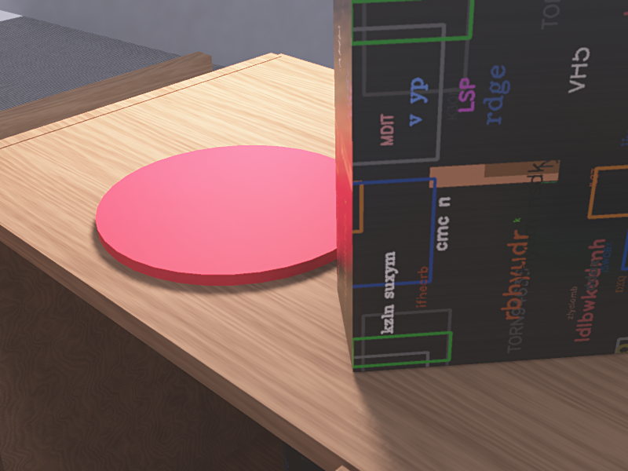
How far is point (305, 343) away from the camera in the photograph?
239 millimetres

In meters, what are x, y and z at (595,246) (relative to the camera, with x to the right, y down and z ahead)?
(0.069, 0.003, 0.213)

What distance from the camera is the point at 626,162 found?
202 mm

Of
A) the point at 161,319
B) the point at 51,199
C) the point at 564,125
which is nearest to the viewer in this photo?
the point at 564,125

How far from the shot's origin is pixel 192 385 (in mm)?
492

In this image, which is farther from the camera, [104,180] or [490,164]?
[104,180]

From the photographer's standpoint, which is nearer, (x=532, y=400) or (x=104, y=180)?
(x=532, y=400)

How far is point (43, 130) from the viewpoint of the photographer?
0.374 meters

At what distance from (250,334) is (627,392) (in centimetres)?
10.0

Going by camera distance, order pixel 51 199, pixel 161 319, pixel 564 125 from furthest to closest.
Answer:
pixel 51 199, pixel 161 319, pixel 564 125

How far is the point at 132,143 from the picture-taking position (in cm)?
36.1

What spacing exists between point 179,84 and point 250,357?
0.220 m

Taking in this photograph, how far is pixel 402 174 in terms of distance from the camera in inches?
7.84

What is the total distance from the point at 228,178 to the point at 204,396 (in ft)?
0.711

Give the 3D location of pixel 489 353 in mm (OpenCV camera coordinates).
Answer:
(45, 31, 227)

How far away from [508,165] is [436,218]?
2.0 cm

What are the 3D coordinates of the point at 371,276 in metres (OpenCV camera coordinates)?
(0.014, 0.010, 0.212)

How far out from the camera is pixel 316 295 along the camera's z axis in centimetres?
25.9

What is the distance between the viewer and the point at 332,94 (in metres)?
0.405

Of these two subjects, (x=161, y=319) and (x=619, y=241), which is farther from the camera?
(x=161, y=319)

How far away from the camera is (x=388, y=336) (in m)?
0.221

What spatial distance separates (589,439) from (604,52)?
0.290ft

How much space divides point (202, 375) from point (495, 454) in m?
0.080
